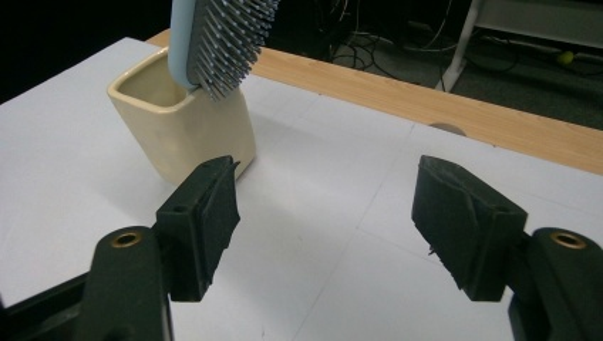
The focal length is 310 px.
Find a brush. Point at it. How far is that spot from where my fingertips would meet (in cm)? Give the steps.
Where the fingertips would meet: at (325, 188), depth ≈ 11.2 cm
Brush: at (221, 27), depth ≈ 17.8 cm
Forward = object depth - fingertip depth = 17.8 - 11.2 = 6.6 cm
Right of the fingertips ≈ -5.5 cm
Down from the fingertips ≈ -8.9 cm
Distance = √(forward² + right² + down²) = √(6.6² + (-5.5)² + (-8.9)²) = 12.4 cm
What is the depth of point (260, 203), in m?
0.283
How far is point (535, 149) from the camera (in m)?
0.326
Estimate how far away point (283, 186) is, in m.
0.294
